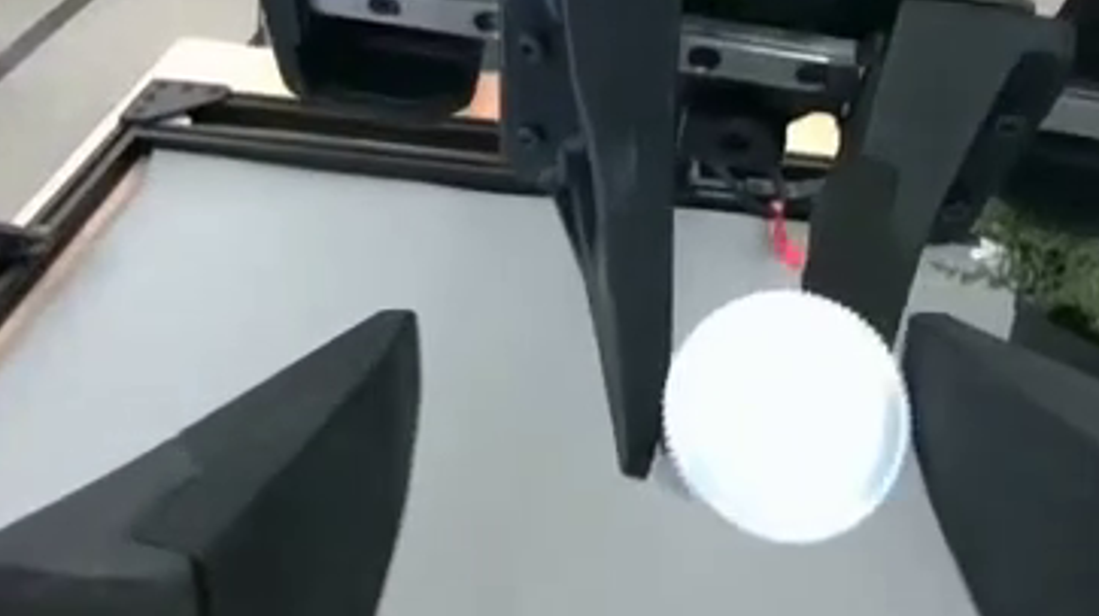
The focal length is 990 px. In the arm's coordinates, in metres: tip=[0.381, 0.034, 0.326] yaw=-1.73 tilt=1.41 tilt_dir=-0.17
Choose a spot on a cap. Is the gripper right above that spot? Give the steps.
Cap: pixel (778, 420)
Where the gripper would land: (667, 355)
Gap right in the picture ≈ 0.011 m
Gap up in the picture ≈ -0.007 m
Picture right, in the arm's axes = (cos(yaw), sin(yaw)) = (cos(-1.73), sin(-1.73)) = (-0.159, -0.987)
Picture up, in the arm's axes = (-sin(yaw), cos(yaw)) = (0.987, -0.159)
Move = gap right * picture right + gap up * picture up = 0.011 * (-0.159, -0.987) + (-0.007) * (0.987, -0.159) = (-0.009, -0.010) m
Target = tip + move = (0.381, 0.034) + (-0.009, -0.010) = (0.372, 0.024) m
Length of the move = sqrt((-0.009)^2 + (-0.010)^2) = 0.013 m
Lined up (within 0.02 m)? 0.013 < 0.02, so yes
